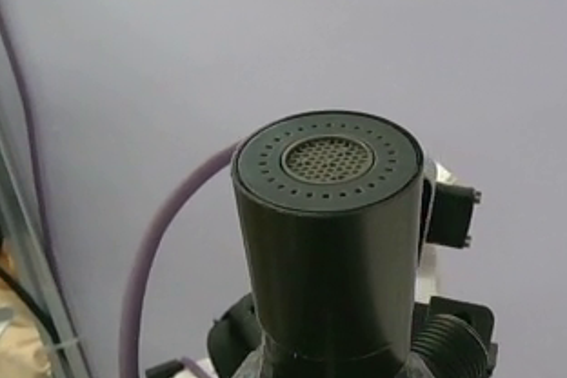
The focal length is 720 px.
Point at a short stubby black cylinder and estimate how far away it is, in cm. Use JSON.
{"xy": [329, 184], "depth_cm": 10.4}
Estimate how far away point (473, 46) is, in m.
0.678
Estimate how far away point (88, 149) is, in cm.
70.1
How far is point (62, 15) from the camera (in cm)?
67.8
